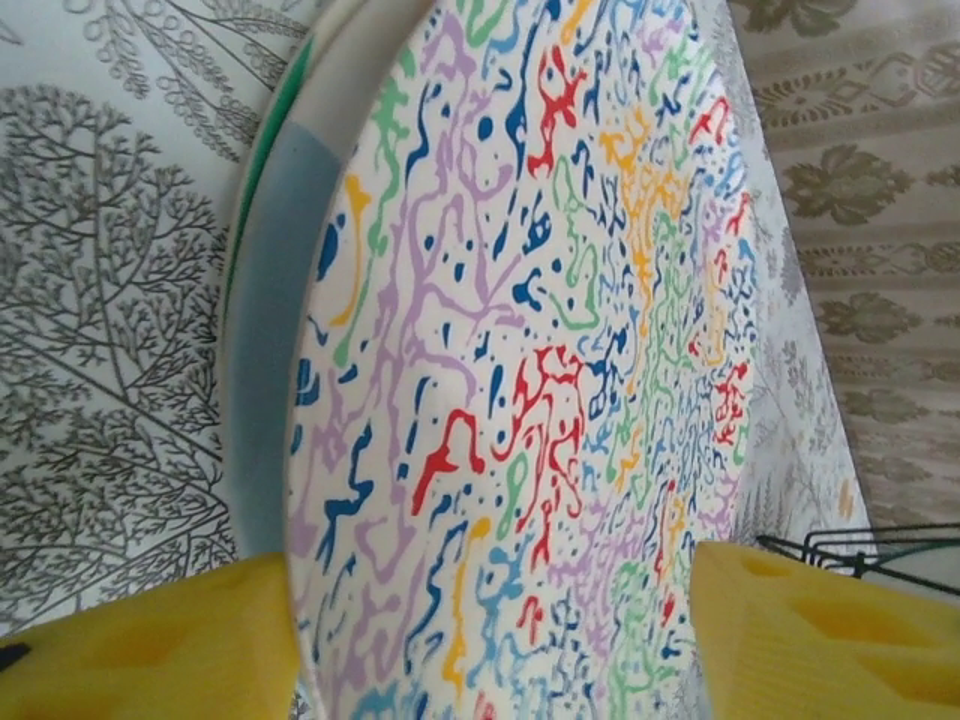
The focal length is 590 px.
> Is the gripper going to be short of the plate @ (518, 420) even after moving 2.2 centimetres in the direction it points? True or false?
True
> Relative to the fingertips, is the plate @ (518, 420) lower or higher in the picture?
Higher
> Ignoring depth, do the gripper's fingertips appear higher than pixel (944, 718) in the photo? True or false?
True
